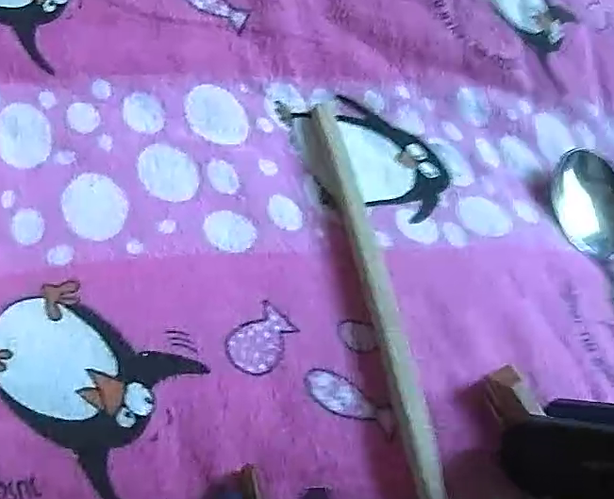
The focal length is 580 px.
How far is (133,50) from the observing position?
179 mm

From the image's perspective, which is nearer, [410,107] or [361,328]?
[361,328]

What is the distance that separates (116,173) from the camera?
0.164 metres

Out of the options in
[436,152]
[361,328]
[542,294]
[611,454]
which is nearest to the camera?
[611,454]

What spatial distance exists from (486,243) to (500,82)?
7.7 cm

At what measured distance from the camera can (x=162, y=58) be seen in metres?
0.182

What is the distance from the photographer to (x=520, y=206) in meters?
0.196

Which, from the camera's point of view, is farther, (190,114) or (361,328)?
(190,114)

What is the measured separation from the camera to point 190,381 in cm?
13.1

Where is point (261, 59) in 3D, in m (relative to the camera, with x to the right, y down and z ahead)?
(-0.014, -0.066, 0.193)

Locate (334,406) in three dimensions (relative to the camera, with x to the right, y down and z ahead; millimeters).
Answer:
(7, 37, 135)

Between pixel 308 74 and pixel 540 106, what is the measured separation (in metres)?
0.096

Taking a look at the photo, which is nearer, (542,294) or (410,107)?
(542,294)

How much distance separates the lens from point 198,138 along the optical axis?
17.7 centimetres

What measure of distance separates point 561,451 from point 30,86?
0.184 meters

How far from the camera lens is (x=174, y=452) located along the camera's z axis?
0.394ft

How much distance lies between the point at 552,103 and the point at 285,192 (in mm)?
127

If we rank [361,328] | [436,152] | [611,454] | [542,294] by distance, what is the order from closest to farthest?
[611,454] < [361,328] < [542,294] < [436,152]

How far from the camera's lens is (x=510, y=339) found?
0.160m

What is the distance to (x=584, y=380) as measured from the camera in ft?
0.519

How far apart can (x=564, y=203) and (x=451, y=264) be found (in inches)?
2.50

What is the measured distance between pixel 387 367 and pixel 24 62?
14.6 cm

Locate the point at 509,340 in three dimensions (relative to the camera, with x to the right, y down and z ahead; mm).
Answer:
(59, 24, 160)
